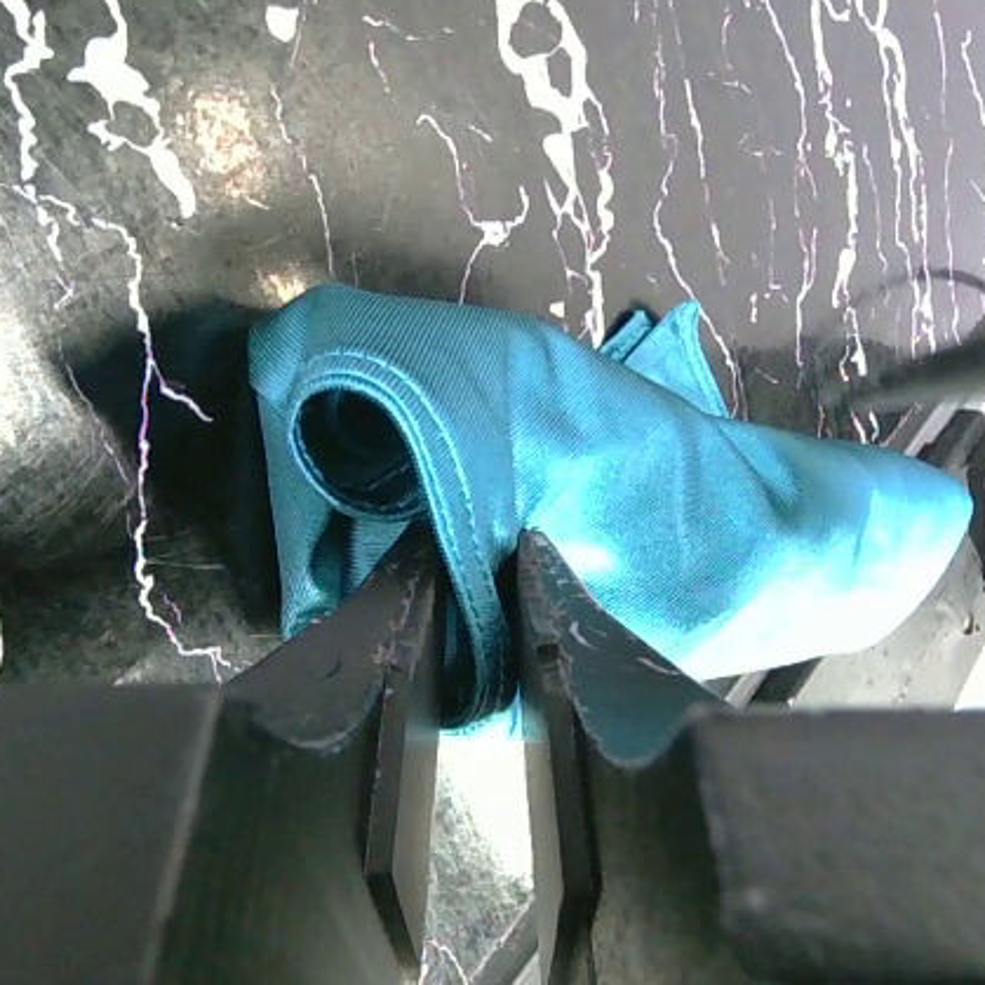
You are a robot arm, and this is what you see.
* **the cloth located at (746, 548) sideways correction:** Right 5.1 cm
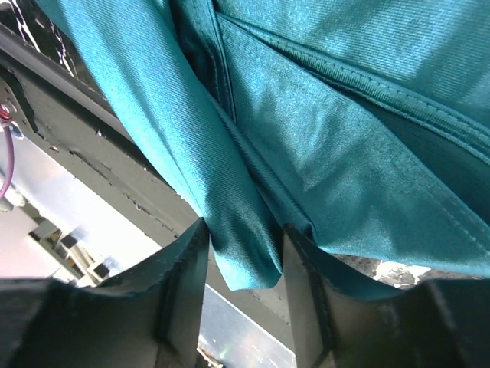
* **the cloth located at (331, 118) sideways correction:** Right 3.1 cm
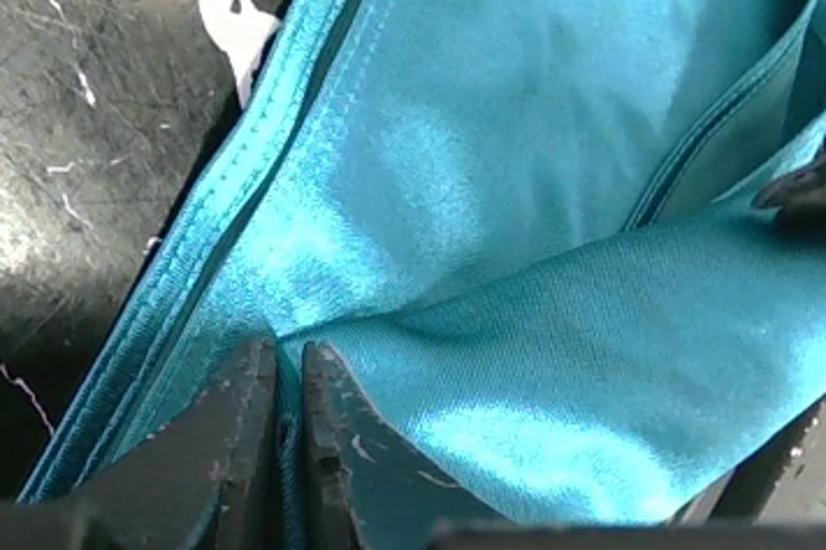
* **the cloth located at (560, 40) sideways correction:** Right 5.6 cm
